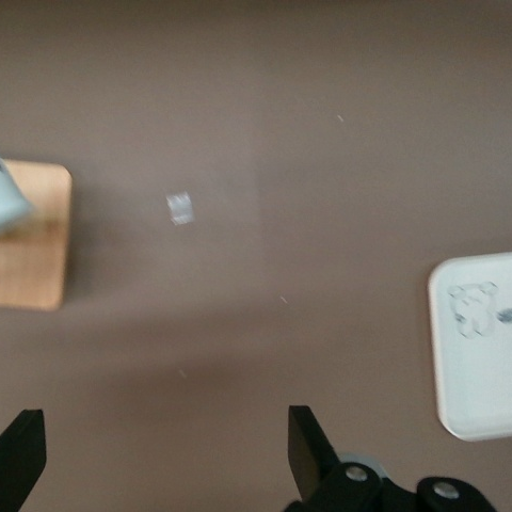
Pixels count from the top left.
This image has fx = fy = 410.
Where along the depth axis is the small pale scrap @ (178, 202), counting from the camera? -> Around 48.0 centimeters
